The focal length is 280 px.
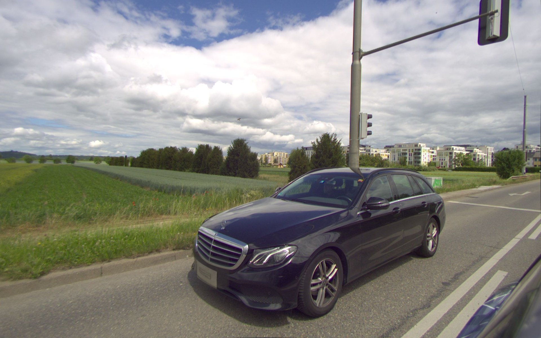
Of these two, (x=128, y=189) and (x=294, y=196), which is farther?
(x=128, y=189)

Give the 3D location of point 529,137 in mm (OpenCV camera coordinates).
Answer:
(34168, -3508, 36373)

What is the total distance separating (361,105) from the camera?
10031mm

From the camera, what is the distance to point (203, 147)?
4971 cm

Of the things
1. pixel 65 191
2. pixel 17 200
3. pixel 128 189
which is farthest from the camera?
pixel 128 189

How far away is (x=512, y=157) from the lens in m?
30.7

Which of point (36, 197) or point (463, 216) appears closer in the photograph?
point (463, 216)

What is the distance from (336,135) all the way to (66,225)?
21449 millimetres

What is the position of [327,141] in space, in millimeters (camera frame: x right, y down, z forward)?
(5662, -2204, 26076)

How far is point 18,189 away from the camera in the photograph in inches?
872

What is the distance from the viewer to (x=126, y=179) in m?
36.0

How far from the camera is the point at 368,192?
4.16 m

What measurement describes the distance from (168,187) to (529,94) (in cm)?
4551

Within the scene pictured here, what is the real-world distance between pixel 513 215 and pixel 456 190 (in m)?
7.07

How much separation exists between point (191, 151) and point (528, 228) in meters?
52.3

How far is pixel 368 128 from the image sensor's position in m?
9.80

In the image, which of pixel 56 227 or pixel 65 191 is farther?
pixel 65 191

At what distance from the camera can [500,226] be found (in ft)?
23.4

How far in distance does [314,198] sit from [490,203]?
10.1 metres

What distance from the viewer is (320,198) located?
16.5ft

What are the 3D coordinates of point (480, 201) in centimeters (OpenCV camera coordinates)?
(902, 147, 1180)

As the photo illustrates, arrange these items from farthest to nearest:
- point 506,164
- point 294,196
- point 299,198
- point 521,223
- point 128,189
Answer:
1. point 506,164
2. point 128,189
3. point 521,223
4. point 299,198
5. point 294,196

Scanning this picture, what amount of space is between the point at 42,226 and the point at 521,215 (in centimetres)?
1544
